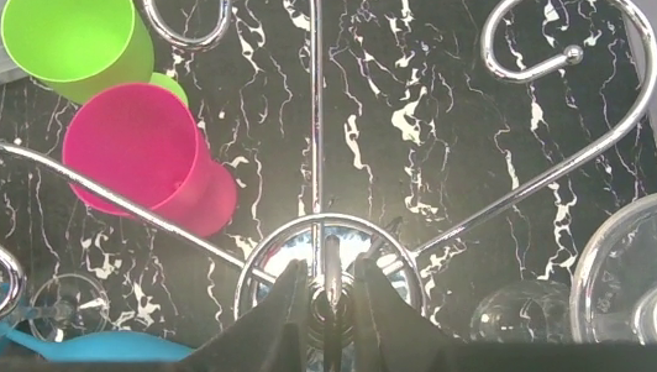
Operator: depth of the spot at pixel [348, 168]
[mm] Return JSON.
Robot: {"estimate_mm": 499}
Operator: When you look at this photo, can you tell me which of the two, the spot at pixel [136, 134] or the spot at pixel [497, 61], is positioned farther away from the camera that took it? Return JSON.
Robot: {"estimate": "spot at pixel [497, 61]"}
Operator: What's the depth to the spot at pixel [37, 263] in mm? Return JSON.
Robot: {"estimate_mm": 478}
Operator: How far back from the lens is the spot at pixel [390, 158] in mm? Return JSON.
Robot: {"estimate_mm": 502}
